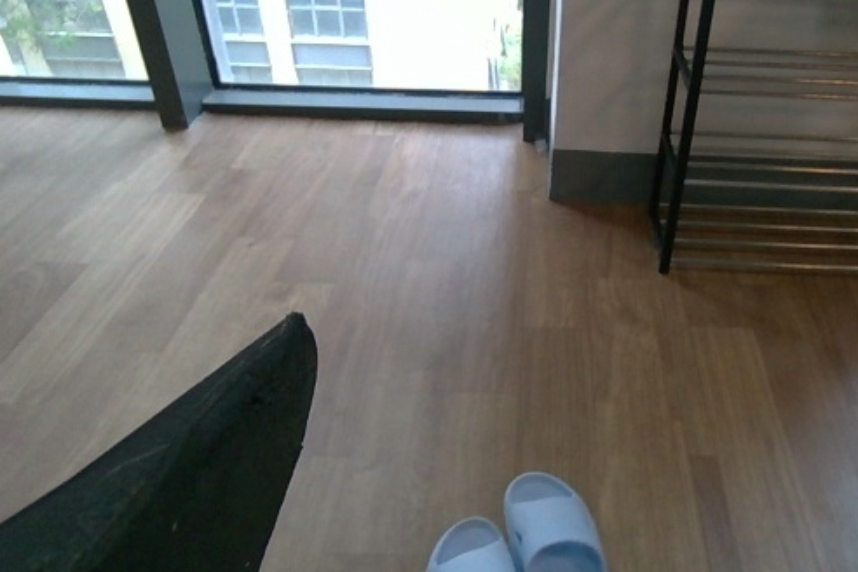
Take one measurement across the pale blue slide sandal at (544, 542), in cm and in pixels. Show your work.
Actual size ~ 9.2 cm
Edge pixels: (511, 551), (596, 529)
Apparent size = sqrt((596 - 511)**2 + (551 - 529)**2) = 88 px
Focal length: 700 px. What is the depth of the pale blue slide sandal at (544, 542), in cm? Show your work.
Depth = focal length * actual size / apparent size = 700 * 9.2 / 88 = 73.2 cm
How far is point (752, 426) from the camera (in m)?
0.852
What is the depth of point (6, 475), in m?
0.787
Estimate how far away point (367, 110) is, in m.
1.625
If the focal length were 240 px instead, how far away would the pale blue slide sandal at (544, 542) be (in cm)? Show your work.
Depth = focal length * actual size / apparent size = 240 * 9.2 / 88 = 25.1 cm
